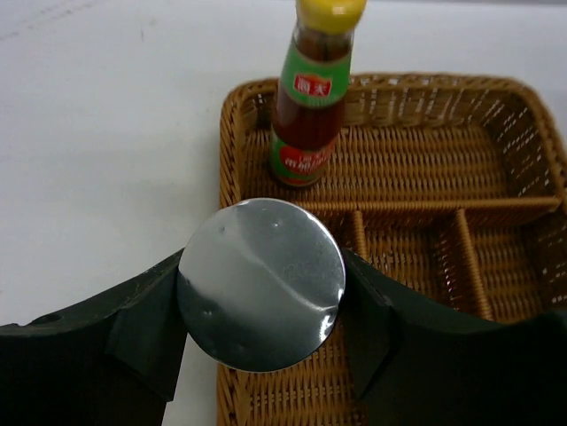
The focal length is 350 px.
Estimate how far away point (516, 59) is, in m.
0.411
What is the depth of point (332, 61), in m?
0.182
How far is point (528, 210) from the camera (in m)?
0.287
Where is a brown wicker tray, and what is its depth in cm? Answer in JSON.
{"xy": [523, 116], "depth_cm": 31.8}
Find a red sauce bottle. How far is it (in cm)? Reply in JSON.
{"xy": [310, 98], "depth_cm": 20.5}
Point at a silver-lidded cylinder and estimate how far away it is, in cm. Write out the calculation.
Location: (261, 282)
Endpoints: (232, 367), (286, 202)
Size in pixels = √((286 - 232)² + (367 - 202)²) = 174 px
True size ≈ 5.7 cm
Depth = focal length · true size / size in pixels = 350 · 5.7 / 174 = 11.5 cm
